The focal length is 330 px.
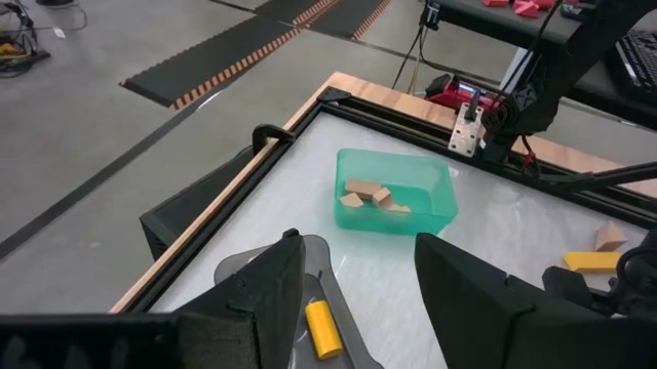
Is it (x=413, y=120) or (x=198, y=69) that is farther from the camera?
(x=198, y=69)

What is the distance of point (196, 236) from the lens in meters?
0.48

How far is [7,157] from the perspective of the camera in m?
1.65

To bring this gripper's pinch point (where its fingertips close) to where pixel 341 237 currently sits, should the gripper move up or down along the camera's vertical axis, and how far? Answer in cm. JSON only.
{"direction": "down", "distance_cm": 5.8}

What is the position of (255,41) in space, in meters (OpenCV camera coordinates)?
(-0.610, -1.168, 2.644)

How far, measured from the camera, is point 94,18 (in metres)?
2.68

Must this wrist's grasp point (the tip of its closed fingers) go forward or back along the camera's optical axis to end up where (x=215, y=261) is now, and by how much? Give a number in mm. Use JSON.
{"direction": "forward", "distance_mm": 359}

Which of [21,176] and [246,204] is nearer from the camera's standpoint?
[246,204]

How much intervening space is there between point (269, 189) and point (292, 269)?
19.42 inches

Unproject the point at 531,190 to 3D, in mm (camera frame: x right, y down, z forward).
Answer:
(379, 5, 627)

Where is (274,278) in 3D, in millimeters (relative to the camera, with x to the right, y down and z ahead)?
(-12, 19, 71)

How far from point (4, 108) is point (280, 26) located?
6.480ft

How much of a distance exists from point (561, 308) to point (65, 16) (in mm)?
3663

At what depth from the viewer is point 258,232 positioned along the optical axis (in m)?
0.51

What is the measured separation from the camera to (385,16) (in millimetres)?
3210

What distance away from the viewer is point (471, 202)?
0.59 metres

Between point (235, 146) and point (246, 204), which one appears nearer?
point (246, 204)

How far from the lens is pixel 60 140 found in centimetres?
175.8

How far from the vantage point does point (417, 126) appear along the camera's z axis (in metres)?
0.71

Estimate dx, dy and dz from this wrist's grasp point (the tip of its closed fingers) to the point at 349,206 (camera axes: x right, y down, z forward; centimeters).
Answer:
(1.6, 0.9, 38.1)

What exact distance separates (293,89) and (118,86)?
111.5cm

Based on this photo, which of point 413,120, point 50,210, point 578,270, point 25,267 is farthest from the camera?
point 50,210

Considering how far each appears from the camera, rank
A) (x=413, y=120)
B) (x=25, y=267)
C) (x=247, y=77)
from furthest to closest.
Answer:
(x=247, y=77) → (x=25, y=267) → (x=413, y=120)

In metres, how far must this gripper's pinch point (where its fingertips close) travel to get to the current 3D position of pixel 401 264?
0.41

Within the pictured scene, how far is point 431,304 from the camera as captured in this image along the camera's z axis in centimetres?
9.2

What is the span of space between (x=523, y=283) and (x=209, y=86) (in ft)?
7.83

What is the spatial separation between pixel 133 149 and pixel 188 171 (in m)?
0.36
